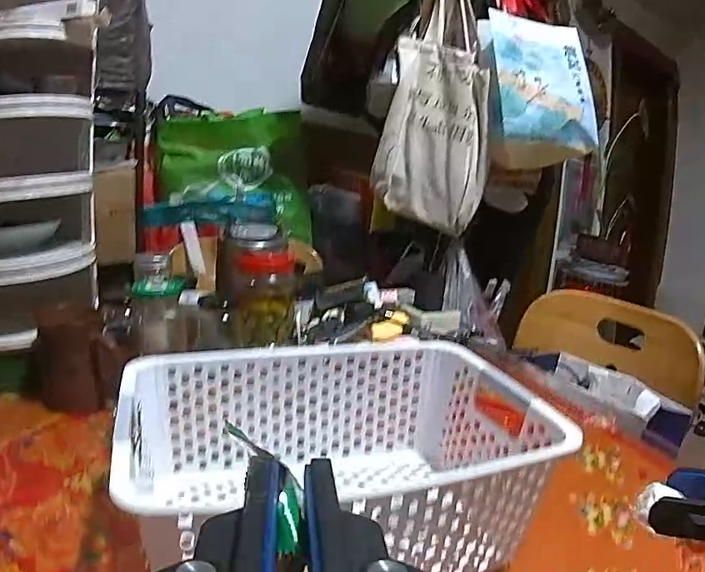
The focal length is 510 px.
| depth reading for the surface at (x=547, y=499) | 448 millimeters |
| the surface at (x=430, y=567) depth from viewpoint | 303 millimeters |
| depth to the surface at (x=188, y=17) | 1360 millimeters |
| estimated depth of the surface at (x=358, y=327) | 788 millimeters |
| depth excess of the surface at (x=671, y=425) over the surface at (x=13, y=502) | 354 millimeters |
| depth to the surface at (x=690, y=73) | 2667 millimeters |
